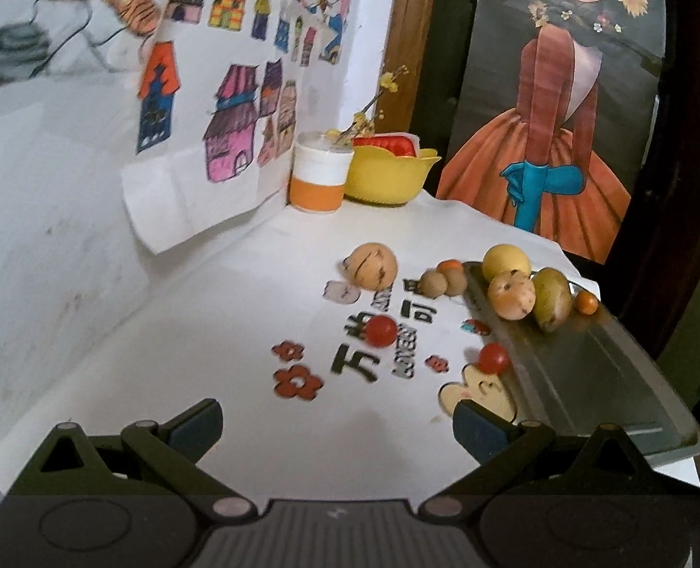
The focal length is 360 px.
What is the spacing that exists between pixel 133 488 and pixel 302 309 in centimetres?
22.9

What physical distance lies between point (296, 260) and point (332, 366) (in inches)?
5.99

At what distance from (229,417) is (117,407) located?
0.212 ft

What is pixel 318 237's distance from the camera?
42.0cm

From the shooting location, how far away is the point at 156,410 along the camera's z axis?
16.6cm

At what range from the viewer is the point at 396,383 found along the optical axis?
0.23 m

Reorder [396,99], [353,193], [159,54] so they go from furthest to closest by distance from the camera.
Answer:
1. [396,99]
2. [353,193]
3. [159,54]

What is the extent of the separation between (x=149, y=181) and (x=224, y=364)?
0.445 feet

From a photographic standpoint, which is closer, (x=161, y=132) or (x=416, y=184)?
(x=161, y=132)

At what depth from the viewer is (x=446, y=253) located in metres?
0.46

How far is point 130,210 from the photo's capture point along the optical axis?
0.20 metres

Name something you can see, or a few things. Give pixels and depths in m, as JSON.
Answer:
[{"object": "orange dress", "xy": [549, 139], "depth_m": 0.797}, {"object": "white paper-covered tabletop", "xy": [216, 327], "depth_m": 0.240}, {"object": "scalloped yellow plastic bowl", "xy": [390, 175], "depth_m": 0.527}, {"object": "streaked beige round fruit", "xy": [373, 264], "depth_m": 0.315}]

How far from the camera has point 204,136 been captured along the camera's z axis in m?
0.26

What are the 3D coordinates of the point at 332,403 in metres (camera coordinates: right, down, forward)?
(-0.010, 0.069, 0.201)

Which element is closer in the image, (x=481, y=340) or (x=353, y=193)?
(x=481, y=340)

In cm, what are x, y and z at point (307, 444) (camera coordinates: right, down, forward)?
(-2.1, 8.2, 17.2)

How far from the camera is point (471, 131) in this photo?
833 mm

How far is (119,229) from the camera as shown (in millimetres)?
201
